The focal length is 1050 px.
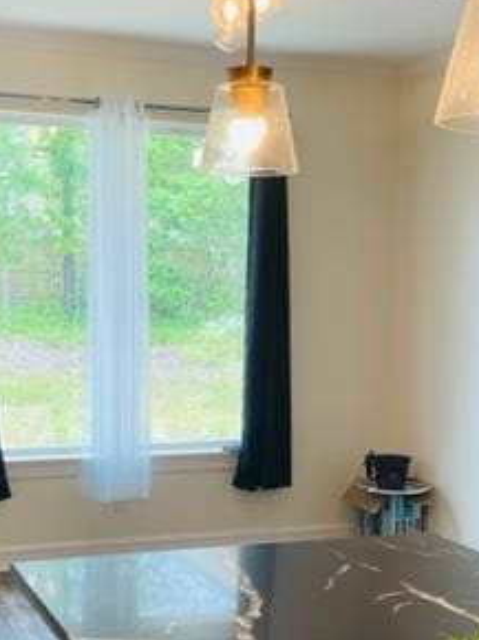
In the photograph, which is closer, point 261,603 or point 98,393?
point 261,603

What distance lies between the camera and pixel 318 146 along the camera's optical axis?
5.76 metres

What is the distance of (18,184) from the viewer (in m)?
5.11

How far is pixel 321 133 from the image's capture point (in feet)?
18.9

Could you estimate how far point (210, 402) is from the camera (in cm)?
557

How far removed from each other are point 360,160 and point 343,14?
132 cm

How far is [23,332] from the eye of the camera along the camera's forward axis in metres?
5.14

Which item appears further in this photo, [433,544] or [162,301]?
[162,301]

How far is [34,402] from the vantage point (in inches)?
204

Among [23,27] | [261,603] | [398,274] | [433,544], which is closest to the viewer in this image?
[261,603]

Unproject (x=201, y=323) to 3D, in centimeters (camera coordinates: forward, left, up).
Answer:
(552, 20, -2)

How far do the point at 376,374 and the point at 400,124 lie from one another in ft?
4.53

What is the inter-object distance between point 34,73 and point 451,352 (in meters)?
2.50

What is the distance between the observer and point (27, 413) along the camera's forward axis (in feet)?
17.0

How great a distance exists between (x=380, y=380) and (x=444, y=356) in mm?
548

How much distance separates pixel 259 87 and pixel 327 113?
377cm

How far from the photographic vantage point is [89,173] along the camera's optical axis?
5207 mm

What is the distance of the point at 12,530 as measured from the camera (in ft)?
16.8

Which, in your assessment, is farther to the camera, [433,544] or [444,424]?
[444,424]

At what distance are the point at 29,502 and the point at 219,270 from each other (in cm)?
156

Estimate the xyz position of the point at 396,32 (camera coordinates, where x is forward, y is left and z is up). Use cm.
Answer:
(501, -72, 132)

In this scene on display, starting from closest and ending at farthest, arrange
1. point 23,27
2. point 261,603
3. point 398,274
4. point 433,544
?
point 261,603, point 433,544, point 23,27, point 398,274

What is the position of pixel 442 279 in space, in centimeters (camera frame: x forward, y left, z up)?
(554, -104, 20)
